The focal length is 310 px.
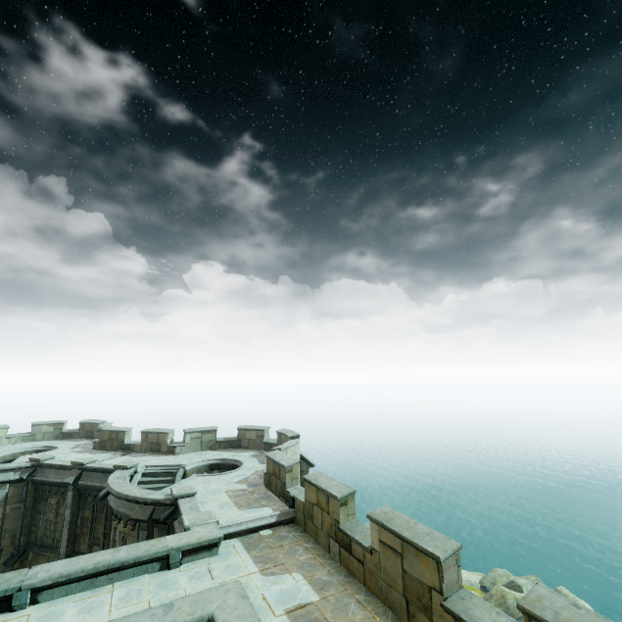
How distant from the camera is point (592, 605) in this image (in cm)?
3569

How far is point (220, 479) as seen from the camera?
15707 millimetres

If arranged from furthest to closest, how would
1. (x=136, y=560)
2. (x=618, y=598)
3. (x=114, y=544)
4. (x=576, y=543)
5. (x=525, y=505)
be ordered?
(x=525, y=505)
(x=576, y=543)
(x=618, y=598)
(x=114, y=544)
(x=136, y=560)

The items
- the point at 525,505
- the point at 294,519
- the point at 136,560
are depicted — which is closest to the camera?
the point at 136,560

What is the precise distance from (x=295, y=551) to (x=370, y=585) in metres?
2.79

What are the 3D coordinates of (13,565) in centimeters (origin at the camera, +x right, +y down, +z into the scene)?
(-1681, 1452, 1756)

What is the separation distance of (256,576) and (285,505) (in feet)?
12.7

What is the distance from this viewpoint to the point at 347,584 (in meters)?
8.18

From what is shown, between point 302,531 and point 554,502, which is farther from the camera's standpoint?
point 554,502

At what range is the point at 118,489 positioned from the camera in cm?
1412

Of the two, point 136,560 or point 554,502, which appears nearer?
point 136,560

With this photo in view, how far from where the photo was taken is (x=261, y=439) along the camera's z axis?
21.9 m

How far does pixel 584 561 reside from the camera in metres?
53.0

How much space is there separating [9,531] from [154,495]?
41.6 ft

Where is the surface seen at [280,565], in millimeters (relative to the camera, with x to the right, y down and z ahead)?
(-889, 7485, 9043)

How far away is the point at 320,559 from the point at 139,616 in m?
4.94

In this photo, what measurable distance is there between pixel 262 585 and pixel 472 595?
5.21 meters

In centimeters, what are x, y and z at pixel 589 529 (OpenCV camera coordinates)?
(5482, 4360, 6132)

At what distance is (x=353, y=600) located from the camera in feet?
24.8

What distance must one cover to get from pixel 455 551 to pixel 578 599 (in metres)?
28.6

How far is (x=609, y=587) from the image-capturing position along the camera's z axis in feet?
140

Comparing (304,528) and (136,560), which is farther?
(304,528)

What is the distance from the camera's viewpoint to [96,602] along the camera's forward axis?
7631 mm
